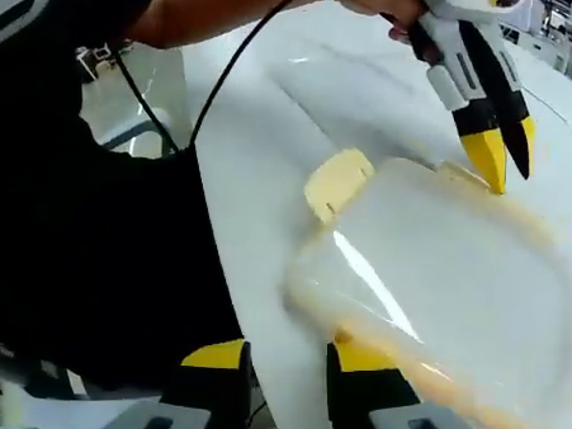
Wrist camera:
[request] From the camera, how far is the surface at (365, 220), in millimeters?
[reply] 172 mm.
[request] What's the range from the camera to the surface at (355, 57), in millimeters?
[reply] 374 mm.
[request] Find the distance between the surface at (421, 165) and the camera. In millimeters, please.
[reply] 200 mm.
